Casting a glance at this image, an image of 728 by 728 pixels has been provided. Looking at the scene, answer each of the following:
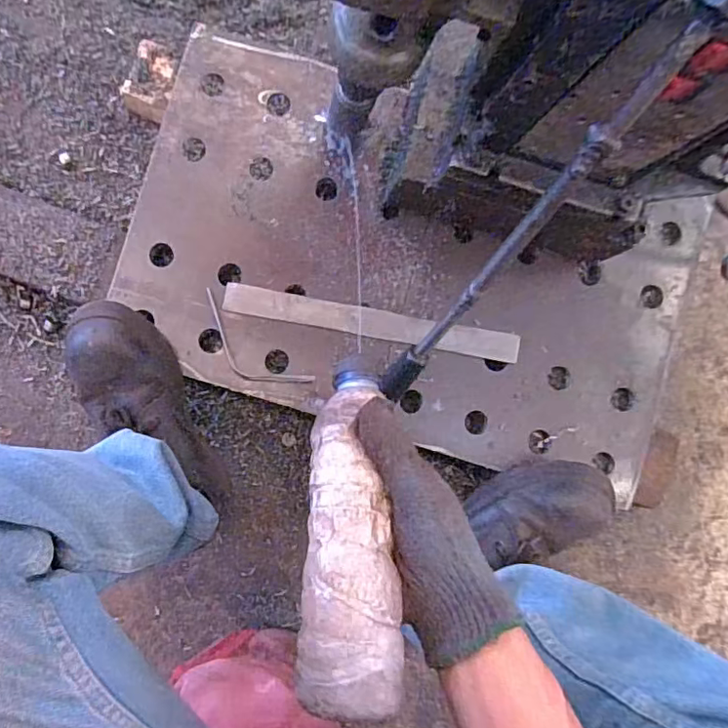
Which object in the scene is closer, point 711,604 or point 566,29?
point 566,29

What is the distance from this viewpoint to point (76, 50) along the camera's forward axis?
671 millimetres

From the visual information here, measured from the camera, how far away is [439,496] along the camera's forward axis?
0.335 meters

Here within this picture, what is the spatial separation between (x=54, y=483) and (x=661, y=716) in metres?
0.409

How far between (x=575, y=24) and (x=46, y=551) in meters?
0.430

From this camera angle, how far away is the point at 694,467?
792 millimetres

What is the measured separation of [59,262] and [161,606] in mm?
428

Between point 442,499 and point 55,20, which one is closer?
point 442,499

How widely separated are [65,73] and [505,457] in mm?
703

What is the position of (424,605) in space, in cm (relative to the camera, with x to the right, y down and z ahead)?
(3.4, 14.4, 32.7)

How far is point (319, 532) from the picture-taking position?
1.041ft

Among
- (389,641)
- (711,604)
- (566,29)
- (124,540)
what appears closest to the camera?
(389,641)

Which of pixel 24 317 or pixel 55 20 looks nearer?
pixel 24 317

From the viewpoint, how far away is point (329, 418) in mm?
352

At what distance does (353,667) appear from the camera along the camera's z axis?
28.5 centimetres

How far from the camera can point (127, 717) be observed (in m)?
0.269

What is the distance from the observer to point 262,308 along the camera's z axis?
586 mm

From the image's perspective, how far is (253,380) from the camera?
0.580 metres

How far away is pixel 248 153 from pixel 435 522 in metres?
0.458

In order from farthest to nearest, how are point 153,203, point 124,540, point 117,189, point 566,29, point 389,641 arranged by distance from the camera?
1. point 117,189
2. point 153,203
3. point 566,29
4. point 124,540
5. point 389,641

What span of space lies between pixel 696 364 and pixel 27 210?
860 mm

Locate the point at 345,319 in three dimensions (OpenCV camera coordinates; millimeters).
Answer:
(-24, -45, 600)

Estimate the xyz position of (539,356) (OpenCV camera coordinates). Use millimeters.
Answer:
(185, -4, 654)
